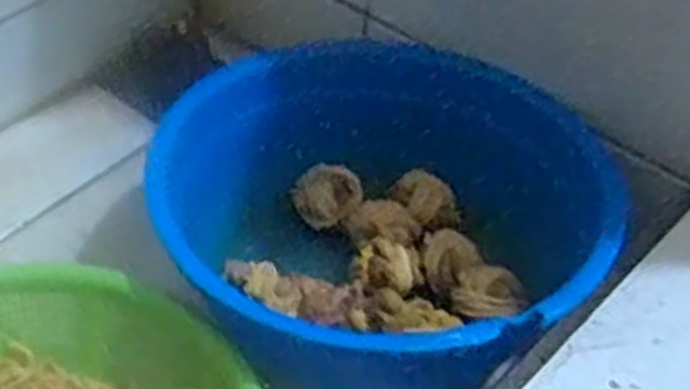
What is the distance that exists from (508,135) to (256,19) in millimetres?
316

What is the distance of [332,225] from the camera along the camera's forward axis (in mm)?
807

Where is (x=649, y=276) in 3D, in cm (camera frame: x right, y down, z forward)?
(19.7, 5.3, 68.0)

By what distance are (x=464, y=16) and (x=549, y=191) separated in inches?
6.62

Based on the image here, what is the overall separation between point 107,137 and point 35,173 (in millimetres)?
70

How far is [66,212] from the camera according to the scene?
0.821m

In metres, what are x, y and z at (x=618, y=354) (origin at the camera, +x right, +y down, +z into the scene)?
(0.165, 0.097, 0.631)

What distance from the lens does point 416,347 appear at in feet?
1.923

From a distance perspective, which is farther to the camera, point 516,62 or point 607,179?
point 516,62

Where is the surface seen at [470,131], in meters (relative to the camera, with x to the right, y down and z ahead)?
(0.096, -0.048, 0.784)

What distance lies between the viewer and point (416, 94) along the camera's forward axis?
80.2 centimetres

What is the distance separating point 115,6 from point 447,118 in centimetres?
33.8

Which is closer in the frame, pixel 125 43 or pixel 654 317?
pixel 654 317

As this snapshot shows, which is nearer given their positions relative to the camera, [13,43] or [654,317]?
[654,317]

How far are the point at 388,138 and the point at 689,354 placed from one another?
11.42 inches

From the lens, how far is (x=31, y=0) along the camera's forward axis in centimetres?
84.8

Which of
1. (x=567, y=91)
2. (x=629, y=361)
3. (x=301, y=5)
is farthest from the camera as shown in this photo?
(x=301, y=5)

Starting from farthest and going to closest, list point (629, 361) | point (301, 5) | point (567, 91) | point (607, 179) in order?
point (301, 5) → point (567, 91) → point (607, 179) → point (629, 361)

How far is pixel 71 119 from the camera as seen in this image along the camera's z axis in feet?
2.934

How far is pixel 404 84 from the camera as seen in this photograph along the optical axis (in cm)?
80.4

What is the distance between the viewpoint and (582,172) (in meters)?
0.720

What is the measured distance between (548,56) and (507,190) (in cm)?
10.8

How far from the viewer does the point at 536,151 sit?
2.447 feet
